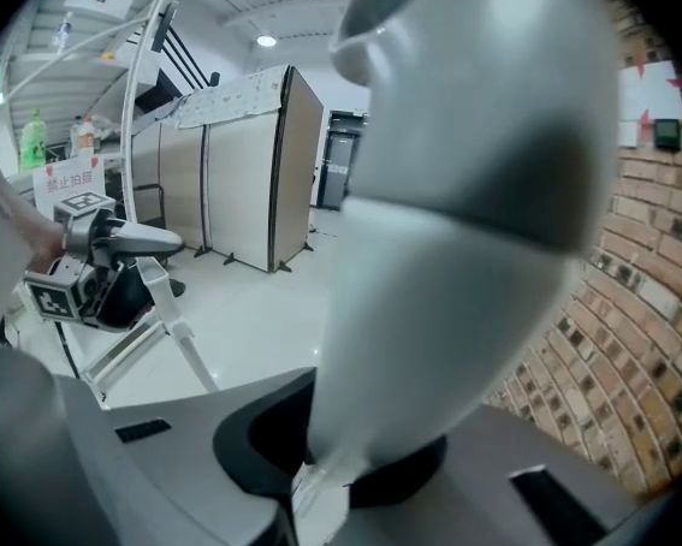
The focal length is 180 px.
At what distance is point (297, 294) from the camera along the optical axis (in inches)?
59.40

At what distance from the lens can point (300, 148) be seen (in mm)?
1495

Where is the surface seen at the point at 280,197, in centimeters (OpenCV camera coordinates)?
(-51.1, -65.0, 145.7)

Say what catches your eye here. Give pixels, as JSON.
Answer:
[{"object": "bulky white-and-grey handle", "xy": [458, 215]}]

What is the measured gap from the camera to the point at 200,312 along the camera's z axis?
3.525 ft

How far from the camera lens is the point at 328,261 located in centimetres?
221.6

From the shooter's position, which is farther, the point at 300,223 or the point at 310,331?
the point at 300,223

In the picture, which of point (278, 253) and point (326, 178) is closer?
point (278, 253)

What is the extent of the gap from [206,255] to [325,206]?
4504mm

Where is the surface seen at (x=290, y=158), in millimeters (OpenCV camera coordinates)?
(-425, -997, 1396)

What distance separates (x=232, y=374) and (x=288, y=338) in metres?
0.391

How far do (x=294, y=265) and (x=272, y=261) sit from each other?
34.6cm

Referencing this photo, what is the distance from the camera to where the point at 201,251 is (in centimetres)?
175.6

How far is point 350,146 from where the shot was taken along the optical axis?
5.041m

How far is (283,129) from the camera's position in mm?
1147

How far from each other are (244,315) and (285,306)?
313mm

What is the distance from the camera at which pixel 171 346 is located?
2.521ft

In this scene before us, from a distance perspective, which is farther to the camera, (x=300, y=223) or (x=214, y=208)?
(x=300, y=223)
